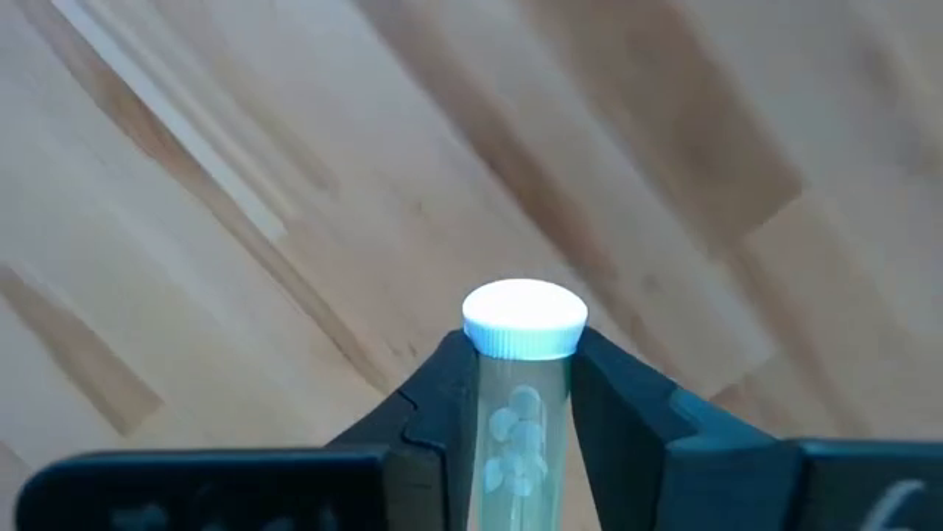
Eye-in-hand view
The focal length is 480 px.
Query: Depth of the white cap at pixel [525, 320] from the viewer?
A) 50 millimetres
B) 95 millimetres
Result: B)
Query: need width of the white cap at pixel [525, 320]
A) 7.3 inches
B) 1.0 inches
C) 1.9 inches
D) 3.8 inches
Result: B)
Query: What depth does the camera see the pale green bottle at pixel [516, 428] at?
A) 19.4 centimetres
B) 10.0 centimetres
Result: B)
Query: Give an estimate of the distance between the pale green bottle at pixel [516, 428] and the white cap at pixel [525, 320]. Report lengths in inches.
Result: 0.9 inches
